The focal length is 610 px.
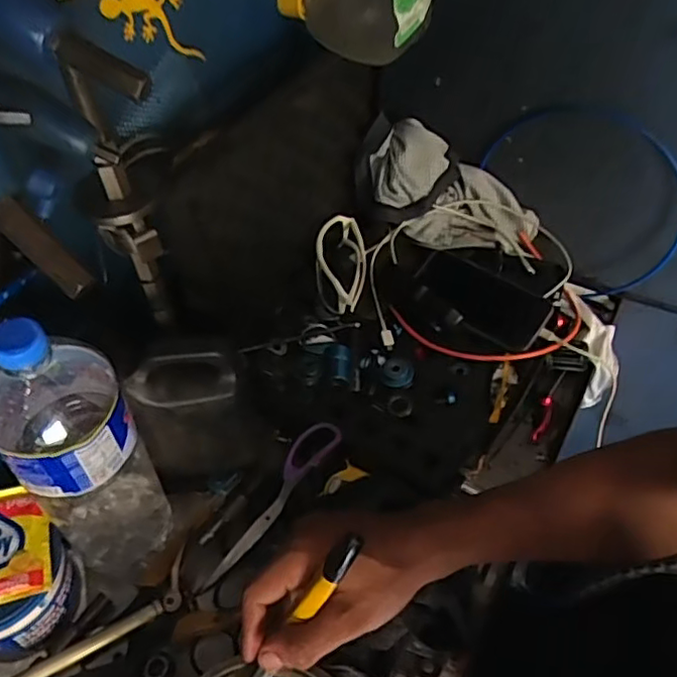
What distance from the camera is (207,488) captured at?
24.66 inches

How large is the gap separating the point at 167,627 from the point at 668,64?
735mm

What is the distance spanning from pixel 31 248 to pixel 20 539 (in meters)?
0.389

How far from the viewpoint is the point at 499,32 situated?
60.0cm

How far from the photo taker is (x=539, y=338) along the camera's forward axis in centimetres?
64.5

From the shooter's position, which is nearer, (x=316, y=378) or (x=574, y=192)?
(x=316, y=378)

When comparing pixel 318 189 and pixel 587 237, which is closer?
pixel 318 189

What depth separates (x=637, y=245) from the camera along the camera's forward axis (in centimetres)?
74.0

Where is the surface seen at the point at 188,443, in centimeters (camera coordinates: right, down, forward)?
(-14.0, 9.8, 56.9)

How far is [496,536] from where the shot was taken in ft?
1.342

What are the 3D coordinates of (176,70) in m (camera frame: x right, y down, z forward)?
(-0.145, -0.240, 0.547)

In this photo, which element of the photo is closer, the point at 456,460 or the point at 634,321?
the point at 456,460

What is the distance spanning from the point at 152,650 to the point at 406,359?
1.174 ft

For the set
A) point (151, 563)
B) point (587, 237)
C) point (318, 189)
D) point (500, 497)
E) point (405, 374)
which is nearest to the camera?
point (500, 497)

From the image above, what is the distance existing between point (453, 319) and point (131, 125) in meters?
0.360

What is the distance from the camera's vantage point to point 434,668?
0.522 meters

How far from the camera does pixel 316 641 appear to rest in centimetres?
37.7

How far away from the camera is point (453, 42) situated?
2.015 ft

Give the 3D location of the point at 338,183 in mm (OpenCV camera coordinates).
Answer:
(0, -182, 717)

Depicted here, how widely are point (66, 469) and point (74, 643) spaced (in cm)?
21.2

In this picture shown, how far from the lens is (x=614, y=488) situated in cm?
41.5

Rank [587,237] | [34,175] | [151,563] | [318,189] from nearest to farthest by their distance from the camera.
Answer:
[34,175] → [151,563] → [318,189] → [587,237]

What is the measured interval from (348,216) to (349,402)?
241mm
